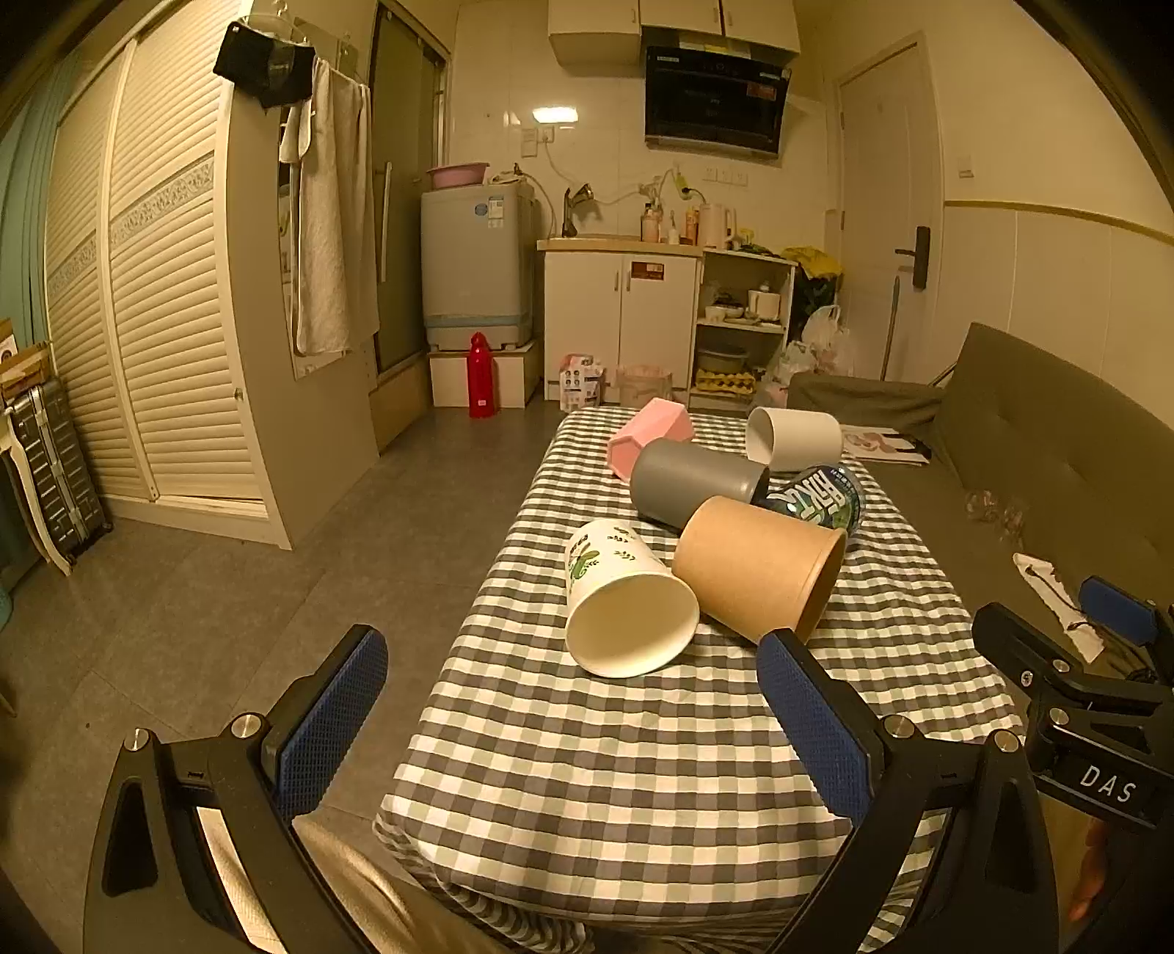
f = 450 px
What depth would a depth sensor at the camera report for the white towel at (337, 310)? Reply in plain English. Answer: Estimated at 110.2 cm.
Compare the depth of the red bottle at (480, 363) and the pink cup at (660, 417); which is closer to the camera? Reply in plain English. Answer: Should be the pink cup.
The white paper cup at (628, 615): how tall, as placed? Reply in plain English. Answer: It stands 6.5 cm high.
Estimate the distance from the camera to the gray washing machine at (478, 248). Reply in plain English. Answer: About 170.1 cm from the camera.
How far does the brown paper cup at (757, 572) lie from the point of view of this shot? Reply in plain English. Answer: Maybe 22.0 cm.
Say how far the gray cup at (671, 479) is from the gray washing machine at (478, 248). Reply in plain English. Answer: They're about 180.0 cm apart.
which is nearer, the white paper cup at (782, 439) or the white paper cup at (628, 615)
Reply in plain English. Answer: Looks like the white paper cup at (628, 615).
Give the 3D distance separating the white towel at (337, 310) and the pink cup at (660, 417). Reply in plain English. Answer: Roughly 112.1 cm in a straight line.
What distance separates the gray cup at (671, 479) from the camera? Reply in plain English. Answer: 33.6 cm.
